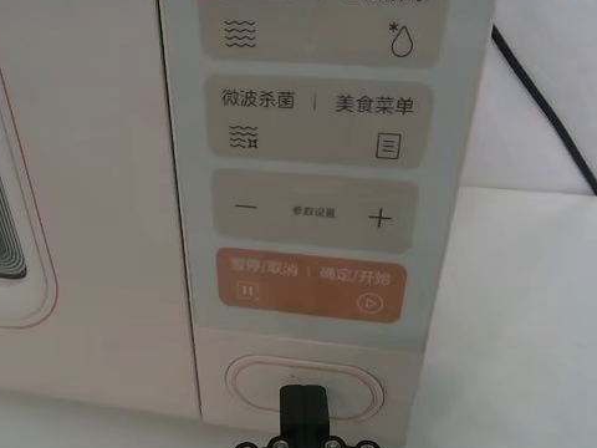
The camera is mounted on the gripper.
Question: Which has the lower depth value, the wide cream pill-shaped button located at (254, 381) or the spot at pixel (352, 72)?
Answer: The spot at pixel (352, 72)

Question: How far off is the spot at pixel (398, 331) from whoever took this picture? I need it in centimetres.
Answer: Around 15.7 cm

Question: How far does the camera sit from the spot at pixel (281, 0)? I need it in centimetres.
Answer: Around 11.4 cm

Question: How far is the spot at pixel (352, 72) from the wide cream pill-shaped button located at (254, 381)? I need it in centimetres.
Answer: Around 11.3 cm

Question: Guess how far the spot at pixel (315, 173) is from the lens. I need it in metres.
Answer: Around 0.134 m

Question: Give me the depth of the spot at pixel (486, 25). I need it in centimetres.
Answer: Around 11.2 cm

